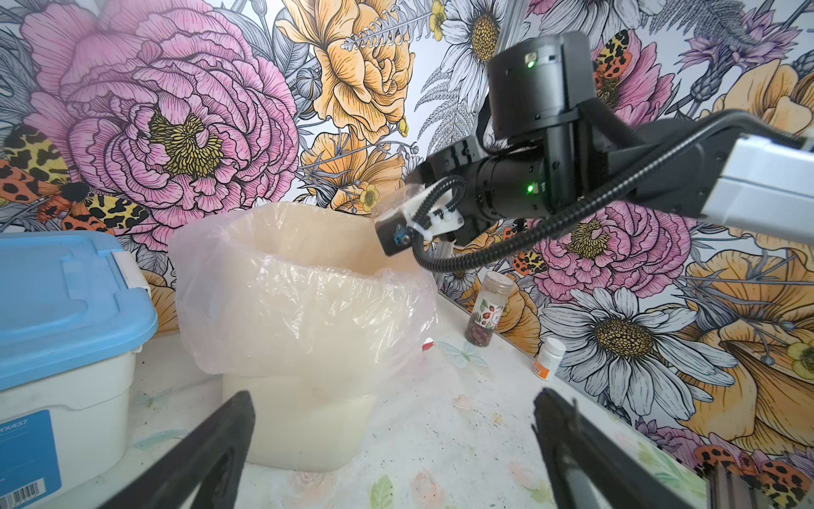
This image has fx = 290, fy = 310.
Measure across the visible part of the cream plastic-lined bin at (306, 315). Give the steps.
Actual size ≈ 23.7 cm
Opposite edges: (193, 355), (434, 314)
Size in pixels = √((434 − 193)² + (355 − 314)²) = 244 px
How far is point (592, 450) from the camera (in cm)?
7.0
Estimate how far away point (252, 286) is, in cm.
24.0
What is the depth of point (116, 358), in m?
0.259
